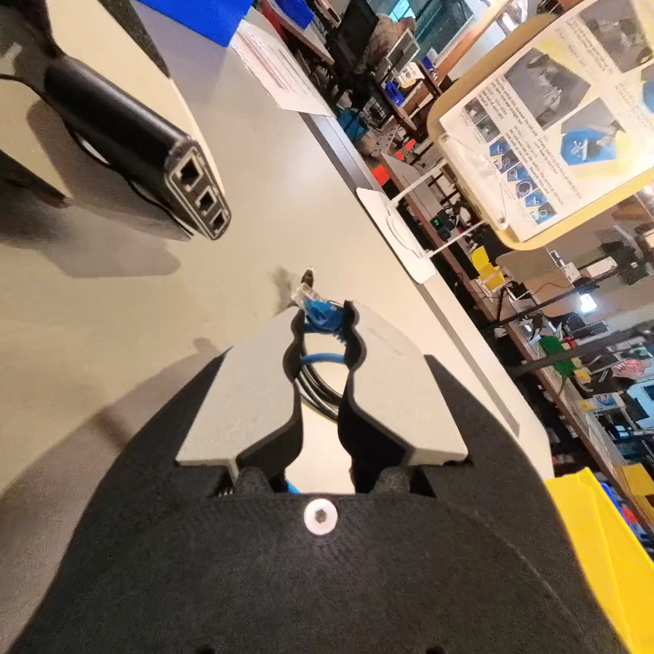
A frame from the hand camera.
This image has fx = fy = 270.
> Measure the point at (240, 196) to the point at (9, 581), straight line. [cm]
Approx. 30.2 cm
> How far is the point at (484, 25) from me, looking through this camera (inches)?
Approx. 189.2 in
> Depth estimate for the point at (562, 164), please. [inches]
Approx. 18.3 in
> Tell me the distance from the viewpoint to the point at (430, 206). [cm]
Approx. 189.4 cm
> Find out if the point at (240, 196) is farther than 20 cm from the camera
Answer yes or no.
Yes
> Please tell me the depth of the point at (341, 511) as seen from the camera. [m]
Approx. 0.051 m
